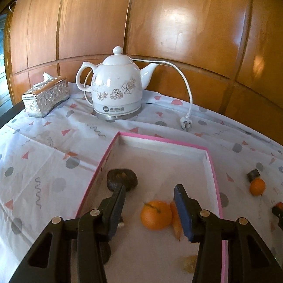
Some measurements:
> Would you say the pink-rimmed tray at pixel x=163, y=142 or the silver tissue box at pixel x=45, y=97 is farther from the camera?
the silver tissue box
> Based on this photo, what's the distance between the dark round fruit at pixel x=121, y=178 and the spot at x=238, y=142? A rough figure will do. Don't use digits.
thirty-six centimetres
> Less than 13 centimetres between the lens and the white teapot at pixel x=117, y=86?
no
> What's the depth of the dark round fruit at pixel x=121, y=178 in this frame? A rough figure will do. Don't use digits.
eighteen centimetres
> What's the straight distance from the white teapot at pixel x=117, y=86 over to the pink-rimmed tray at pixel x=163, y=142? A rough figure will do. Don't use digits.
seventeen centimetres
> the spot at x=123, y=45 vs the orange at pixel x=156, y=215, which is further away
the spot at x=123, y=45
